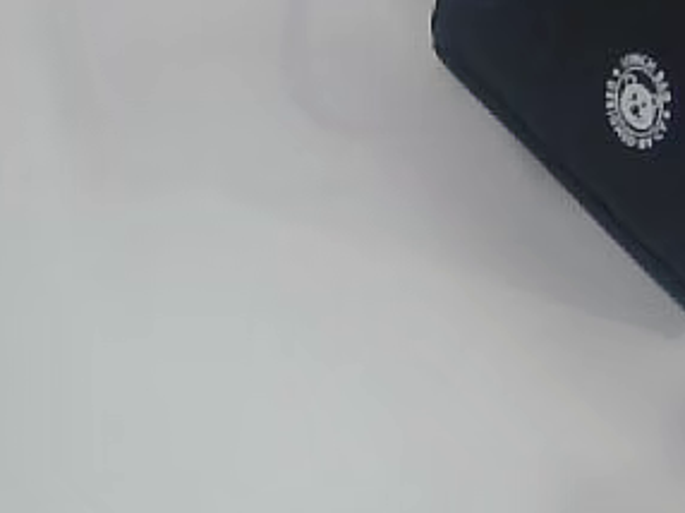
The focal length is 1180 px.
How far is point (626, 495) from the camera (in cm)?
41.6
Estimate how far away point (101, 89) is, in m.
0.564
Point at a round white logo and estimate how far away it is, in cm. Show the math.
Pixel: (643, 104)
Endpoints: (639, 53), (639, 149)
Apparent size = 149 − 53 = 96 px
True size ≈ 3.6 cm
Distance = focal length × true size ÷ apparent size = 1180 × 3.6 ÷ 96 = 44.2 cm
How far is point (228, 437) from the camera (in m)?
0.435
